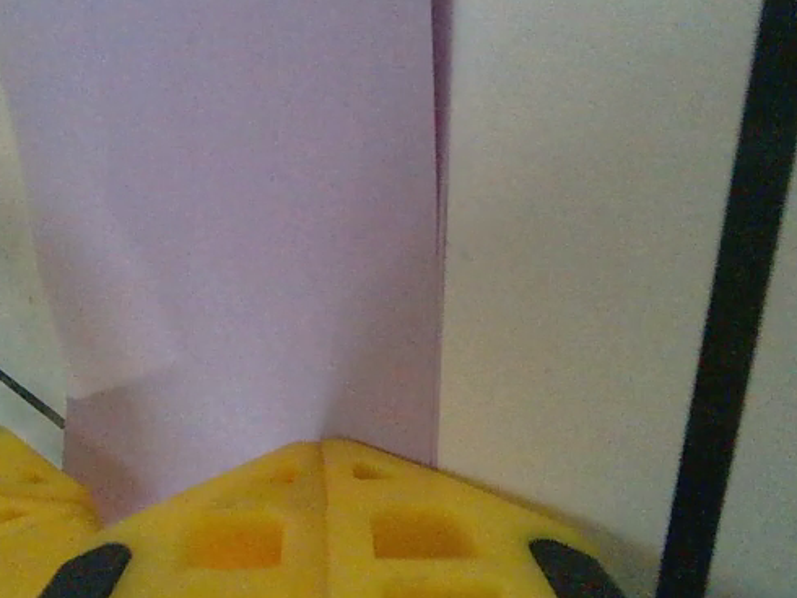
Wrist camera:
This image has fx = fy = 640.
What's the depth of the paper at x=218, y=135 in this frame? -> 8.6 cm.
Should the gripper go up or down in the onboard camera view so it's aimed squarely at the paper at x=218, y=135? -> Up.
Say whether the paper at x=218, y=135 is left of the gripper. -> Yep.
